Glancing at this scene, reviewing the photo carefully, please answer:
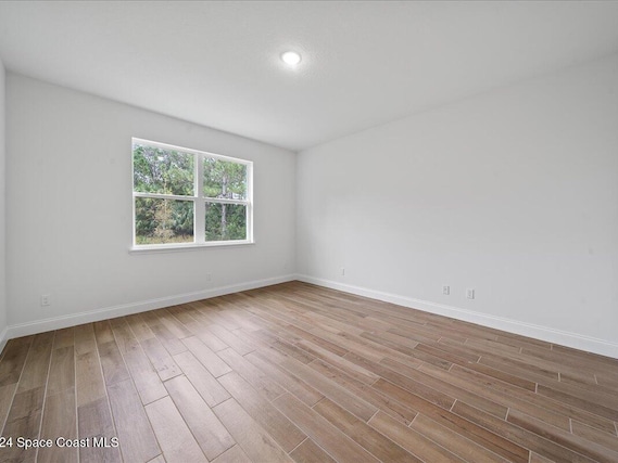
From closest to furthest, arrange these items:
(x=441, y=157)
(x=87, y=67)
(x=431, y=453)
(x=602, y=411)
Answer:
(x=431, y=453)
(x=602, y=411)
(x=87, y=67)
(x=441, y=157)

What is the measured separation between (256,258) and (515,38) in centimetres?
431

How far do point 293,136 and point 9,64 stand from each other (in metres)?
3.18

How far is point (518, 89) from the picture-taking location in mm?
2591

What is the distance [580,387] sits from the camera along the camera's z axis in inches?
68.8

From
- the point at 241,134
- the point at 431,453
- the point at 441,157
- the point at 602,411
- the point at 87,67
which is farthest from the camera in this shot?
the point at 241,134

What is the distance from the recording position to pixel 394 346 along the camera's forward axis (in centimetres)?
241

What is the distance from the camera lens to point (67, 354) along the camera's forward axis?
92.8 inches

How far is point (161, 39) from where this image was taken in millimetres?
2147

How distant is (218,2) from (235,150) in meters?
2.68

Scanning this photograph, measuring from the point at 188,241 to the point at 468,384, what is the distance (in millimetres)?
3794

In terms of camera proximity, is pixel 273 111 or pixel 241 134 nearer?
pixel 273 111

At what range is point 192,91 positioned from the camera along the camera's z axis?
2.96 m

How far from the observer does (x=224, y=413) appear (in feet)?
5.22

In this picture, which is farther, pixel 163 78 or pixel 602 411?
pixel 163 78

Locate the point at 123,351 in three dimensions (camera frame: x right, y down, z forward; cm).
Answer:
(-167, 109, 239)

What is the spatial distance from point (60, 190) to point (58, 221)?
0.35m

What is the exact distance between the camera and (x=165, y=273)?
3.66 metres

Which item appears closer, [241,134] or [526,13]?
[526,13]

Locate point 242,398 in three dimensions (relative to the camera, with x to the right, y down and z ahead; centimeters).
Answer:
(-43, 112, 172)

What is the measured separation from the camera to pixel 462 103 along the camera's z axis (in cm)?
299

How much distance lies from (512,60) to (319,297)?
3583mm

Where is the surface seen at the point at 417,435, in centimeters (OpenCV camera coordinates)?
(61, 112, 138)
